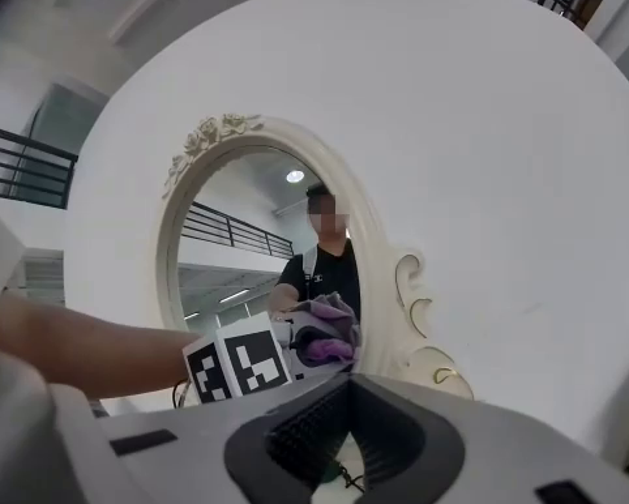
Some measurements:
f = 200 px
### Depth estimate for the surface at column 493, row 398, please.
17.0 centimeters.

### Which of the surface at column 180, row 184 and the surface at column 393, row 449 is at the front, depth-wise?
The surface at column 393, row 449.

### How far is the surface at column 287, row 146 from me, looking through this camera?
34.0 centimeters.

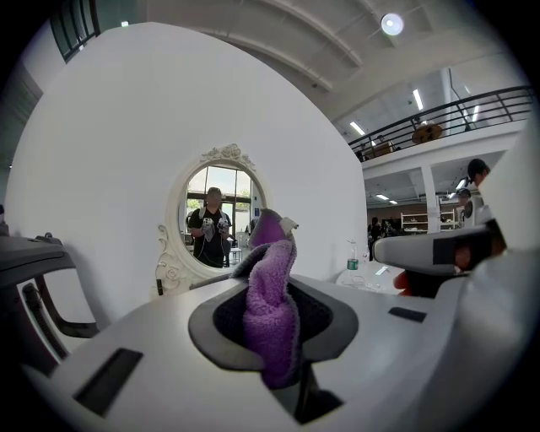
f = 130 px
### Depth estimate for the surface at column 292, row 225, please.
11.3 centimeters.

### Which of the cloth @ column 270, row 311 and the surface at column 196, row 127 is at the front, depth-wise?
The cloth @ column 270, row 311.

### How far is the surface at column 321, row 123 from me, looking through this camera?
110.9 centimeters.

